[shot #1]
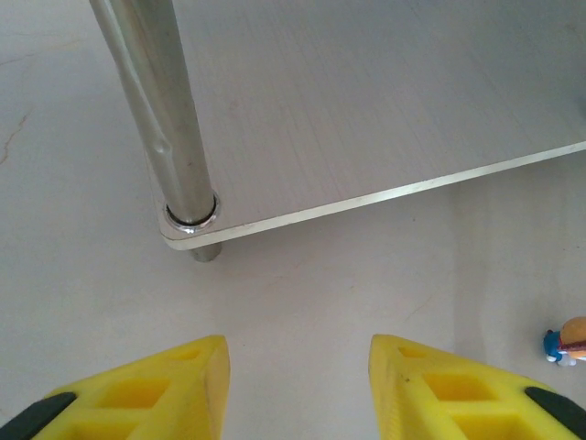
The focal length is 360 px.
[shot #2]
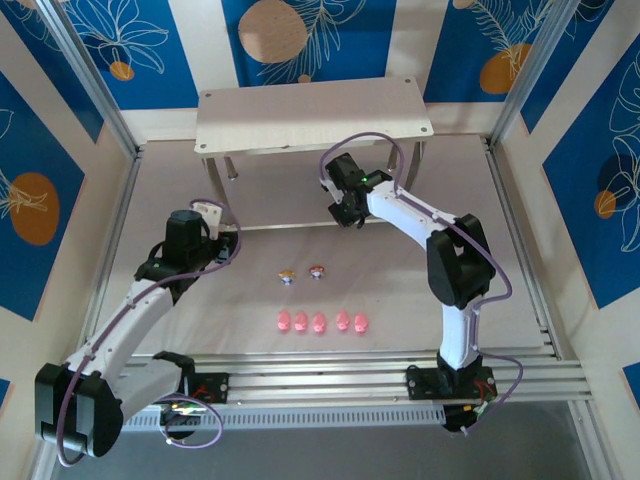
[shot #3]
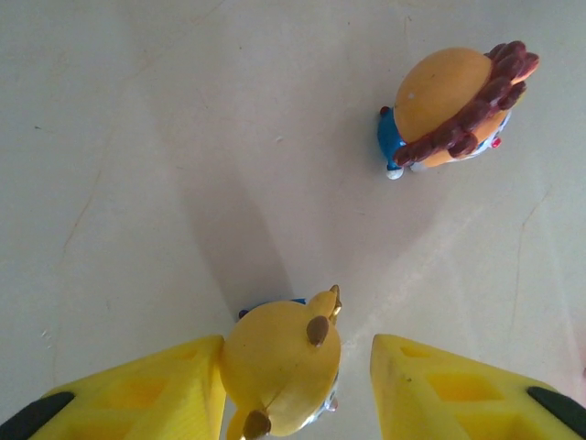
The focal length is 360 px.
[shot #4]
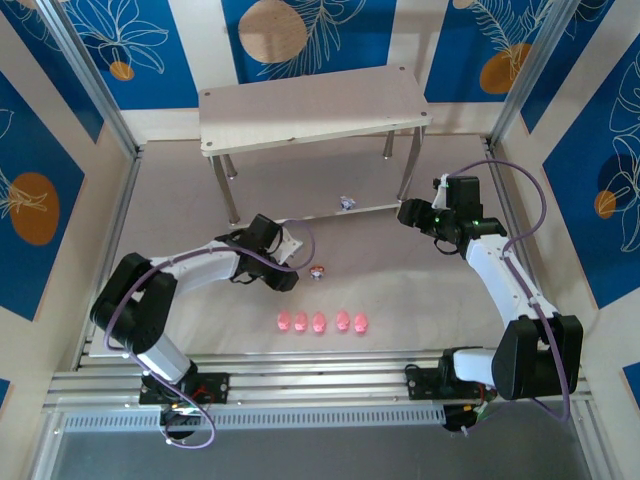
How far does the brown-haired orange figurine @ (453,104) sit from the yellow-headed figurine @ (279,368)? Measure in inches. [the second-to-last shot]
roughly 2.7 inches
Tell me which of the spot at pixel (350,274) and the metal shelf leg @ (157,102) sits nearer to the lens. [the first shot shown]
the metal shelf leg @ (157,102)
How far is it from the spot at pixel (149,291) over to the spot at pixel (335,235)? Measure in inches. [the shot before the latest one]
roughly 2.3 inches
